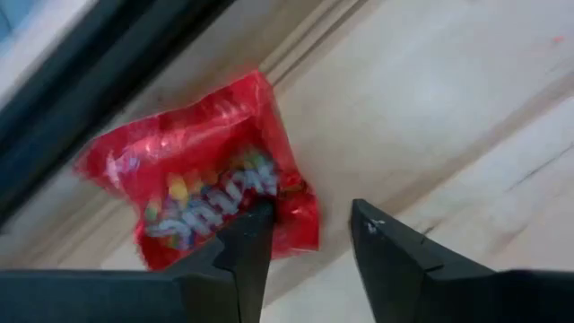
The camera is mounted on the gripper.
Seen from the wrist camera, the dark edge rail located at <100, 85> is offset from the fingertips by 7.4 centimetres to the left.
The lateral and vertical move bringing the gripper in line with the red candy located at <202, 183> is 3.9 centimetres to the left and 1.6 centimetres up.
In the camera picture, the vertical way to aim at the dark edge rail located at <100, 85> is up.
